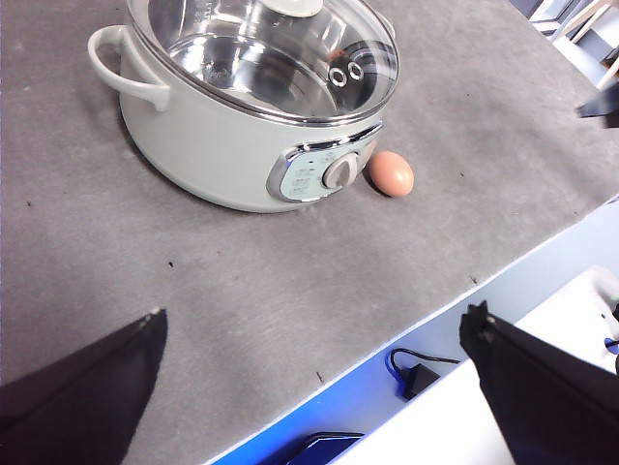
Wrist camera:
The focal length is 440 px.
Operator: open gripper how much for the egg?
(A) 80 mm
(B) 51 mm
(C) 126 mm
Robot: (B) 51 mm
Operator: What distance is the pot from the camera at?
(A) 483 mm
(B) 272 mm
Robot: (A) 483 mm
